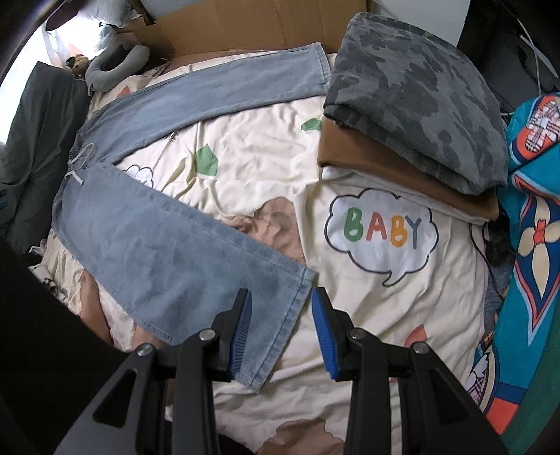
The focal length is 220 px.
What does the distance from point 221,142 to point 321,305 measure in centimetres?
28.2

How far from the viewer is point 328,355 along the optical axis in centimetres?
7.5

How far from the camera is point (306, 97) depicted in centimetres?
29.6

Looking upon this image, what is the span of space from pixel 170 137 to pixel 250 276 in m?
0.283

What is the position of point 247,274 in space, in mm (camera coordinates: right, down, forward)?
(-36, 41, 231)

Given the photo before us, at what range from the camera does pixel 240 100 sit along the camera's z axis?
11.83 inches

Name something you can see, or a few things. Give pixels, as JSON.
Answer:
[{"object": "quilt", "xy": [385, 298]}]

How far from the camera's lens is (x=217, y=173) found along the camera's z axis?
10.99 inches

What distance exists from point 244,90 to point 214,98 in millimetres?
56

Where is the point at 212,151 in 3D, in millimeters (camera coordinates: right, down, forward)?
(-101, -126, 290)

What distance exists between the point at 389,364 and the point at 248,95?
382 mm

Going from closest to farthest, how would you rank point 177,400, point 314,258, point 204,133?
point 177,400
point 314,258
point 204,133

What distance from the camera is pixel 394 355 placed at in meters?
0.066

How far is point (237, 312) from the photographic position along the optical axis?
0.092m

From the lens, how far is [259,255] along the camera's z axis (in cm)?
23.4

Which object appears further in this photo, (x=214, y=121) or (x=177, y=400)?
(x=214, y=121)

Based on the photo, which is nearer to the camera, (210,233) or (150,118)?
(210,233)

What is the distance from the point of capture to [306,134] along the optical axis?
0.276 m
